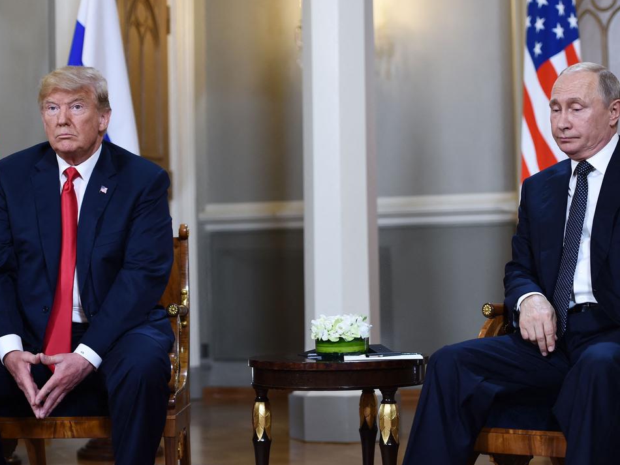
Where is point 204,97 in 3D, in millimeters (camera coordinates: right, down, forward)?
(-717, -919, 6180)

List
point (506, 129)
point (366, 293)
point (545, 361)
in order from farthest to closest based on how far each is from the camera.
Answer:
point (506, 129)
point (366, 293)
point (545, 361)

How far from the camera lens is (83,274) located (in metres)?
2.66

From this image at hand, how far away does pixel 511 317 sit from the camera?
2.62 m

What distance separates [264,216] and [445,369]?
3.71m

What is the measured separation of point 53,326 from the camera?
2.64 metres

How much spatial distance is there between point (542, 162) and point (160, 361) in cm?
258

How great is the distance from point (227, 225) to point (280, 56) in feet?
3.89

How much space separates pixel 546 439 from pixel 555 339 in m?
0.30

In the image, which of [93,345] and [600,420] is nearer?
[600,420]

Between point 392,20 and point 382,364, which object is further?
point 392,20

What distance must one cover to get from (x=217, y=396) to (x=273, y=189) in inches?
57.0

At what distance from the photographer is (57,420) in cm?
251

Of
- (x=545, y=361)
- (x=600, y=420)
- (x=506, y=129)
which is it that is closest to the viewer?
(x=600, y=420)

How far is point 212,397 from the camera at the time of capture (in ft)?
20.1

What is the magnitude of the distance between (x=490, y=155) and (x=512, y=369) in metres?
3.22

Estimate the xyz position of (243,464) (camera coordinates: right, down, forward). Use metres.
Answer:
(-0.29, 1.02, 3.96)

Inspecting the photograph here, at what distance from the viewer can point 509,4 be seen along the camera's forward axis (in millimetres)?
5460

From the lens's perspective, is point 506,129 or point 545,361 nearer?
point 545,361

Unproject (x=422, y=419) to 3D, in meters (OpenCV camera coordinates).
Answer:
(0.29, 0.48, 2.35)

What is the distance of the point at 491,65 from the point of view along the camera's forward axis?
216 inches

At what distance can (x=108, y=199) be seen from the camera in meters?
2.73

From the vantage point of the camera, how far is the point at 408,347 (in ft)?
18.4
